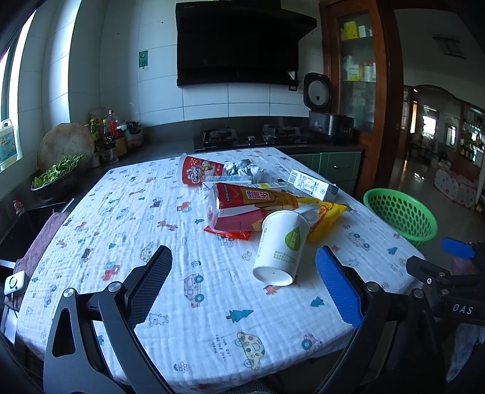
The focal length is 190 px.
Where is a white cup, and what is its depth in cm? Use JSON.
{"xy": [285, 229], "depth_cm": 22.8}
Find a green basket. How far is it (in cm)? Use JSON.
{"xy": [401, 211], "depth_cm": 47.7}
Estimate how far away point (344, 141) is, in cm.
109.3
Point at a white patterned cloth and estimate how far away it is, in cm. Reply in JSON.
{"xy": [218, 330], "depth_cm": 16.9}
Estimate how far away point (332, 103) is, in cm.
131.4
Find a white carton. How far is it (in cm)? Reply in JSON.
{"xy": [319, 189], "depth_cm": 37.7}
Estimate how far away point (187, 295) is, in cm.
21.0
